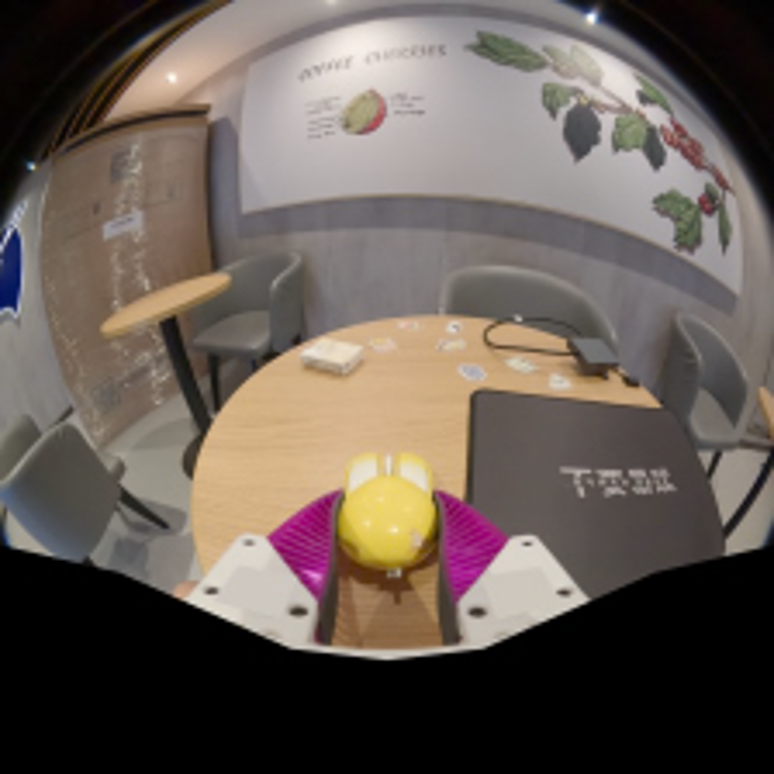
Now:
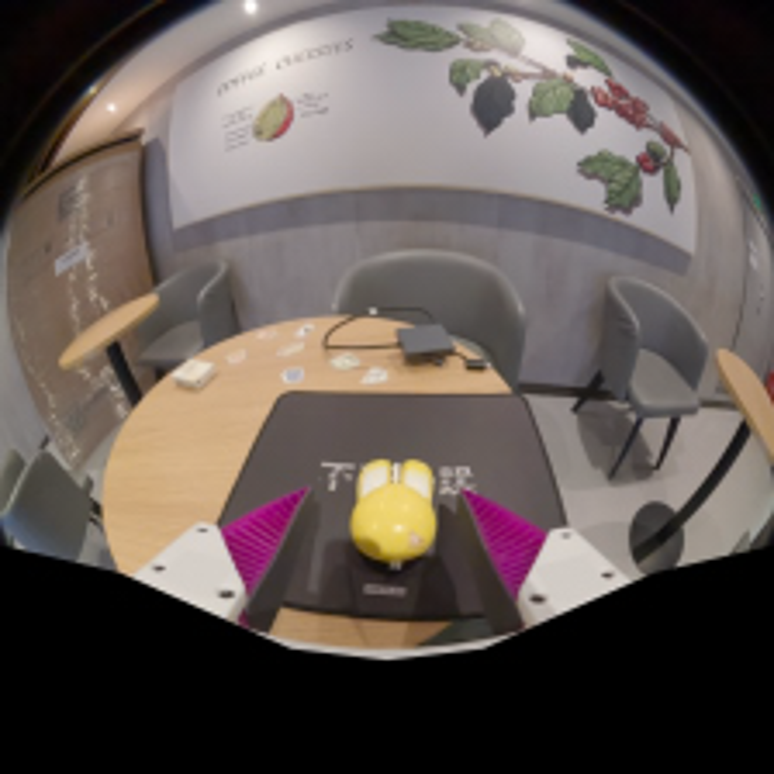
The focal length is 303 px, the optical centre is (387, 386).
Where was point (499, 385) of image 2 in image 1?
[652, 401]
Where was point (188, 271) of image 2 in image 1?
[254, 259]
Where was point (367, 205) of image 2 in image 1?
[459, 215]
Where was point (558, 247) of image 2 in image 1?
[633, 279]
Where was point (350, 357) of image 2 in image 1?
[524, 361]
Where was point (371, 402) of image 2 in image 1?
[573, 408]
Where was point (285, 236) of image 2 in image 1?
[368, 236]
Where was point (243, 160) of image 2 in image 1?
[328, 151]
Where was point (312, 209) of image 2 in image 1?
[401, 211]
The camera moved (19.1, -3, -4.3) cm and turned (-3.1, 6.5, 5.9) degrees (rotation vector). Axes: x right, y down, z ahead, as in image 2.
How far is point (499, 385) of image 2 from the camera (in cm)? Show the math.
Same point in image 1: (652, 401)
Lens distortion: too large to triangulate
Estimated depth ≈ 37.8 cm
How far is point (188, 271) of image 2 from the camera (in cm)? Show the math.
Same point in image 1: (254, 259)
Lens distortion: too large to triangulate
Estimated depth ≈ 144.9 cm
